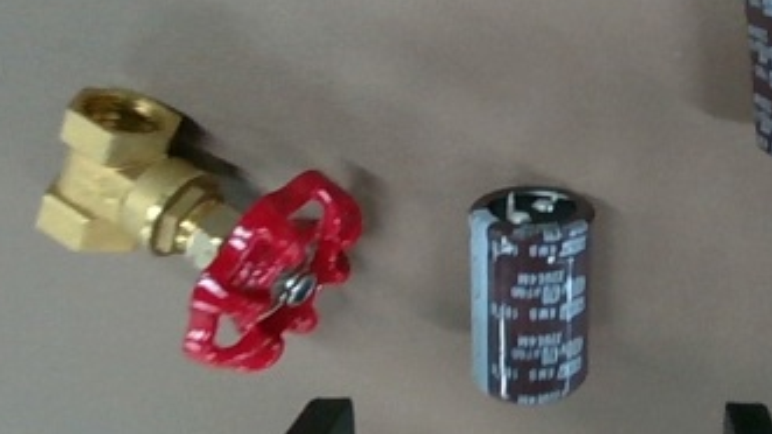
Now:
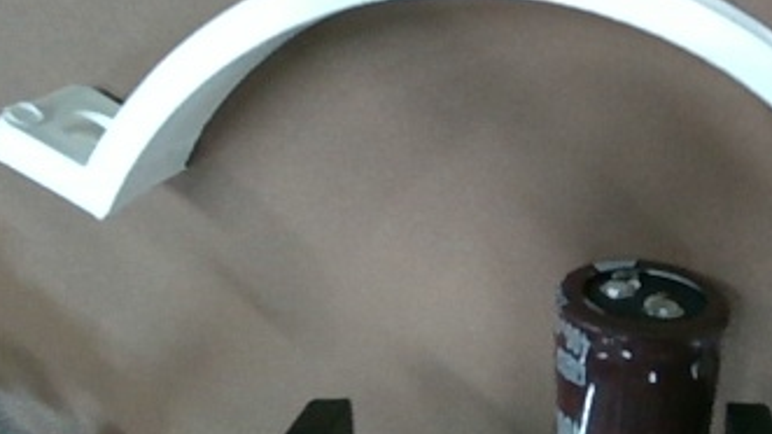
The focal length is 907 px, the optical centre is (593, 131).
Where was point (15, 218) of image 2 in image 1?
[244, 2]
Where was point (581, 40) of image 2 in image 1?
out of view
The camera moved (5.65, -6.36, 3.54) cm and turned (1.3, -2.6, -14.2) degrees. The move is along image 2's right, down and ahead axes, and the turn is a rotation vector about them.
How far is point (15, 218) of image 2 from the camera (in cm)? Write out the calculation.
In image 1: (244, 2)
Lens distortion: small
Corrected for the turn = (244, 2) rotated by (-1.3, 2.6, 14.2) degrees = (330, -50)
Parallax in x = 330 - 15 = 315 px
Pixels from centre = 330 - 593 = -263 px
Depth = (focal length · move right - pixels from centre · move ahead) / parallax = (907 · 5.65 - (-263) · 3.54) / 315 = (5124.55 - (-931.02)) / 315 = 6055.57 / 315 = 19.2 cm
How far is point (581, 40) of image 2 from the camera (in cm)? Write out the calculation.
In image 1: out of view, so can't triangulate
Depth by eye ≈ 16.0 cm
